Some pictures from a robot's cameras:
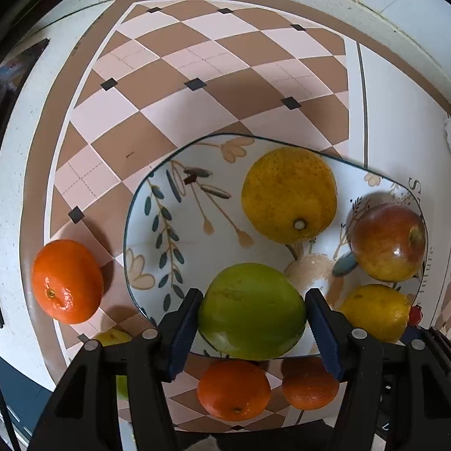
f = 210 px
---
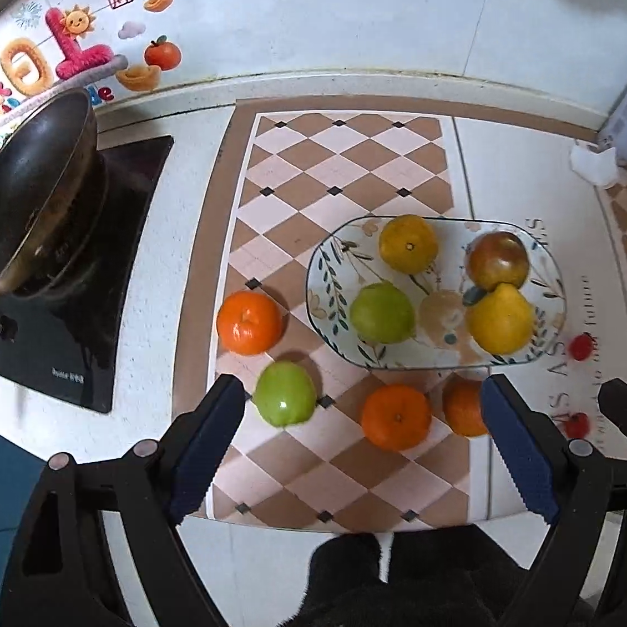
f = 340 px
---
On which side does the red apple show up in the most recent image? left
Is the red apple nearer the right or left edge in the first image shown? right
